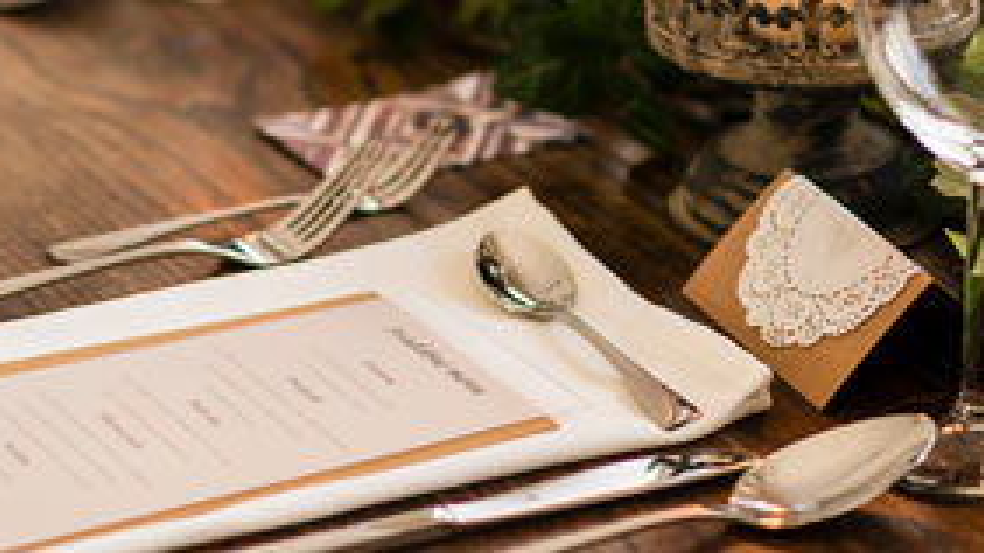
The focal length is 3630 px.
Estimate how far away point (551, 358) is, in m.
1.020
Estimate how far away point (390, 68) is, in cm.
125.0
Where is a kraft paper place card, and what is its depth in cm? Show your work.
Position in the image: (807, 285)
Opposite edges: (723, 239), (887, 330)
Size in pixels = √((887 − 723)² + (330 − 239)²) = 188 px
True size ≈ 5.3 cm
Distance from the camera = focal length × true size / size in pixels = 3630 × 5.3 / 188 = 102.3 cm
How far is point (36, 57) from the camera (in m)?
1.263
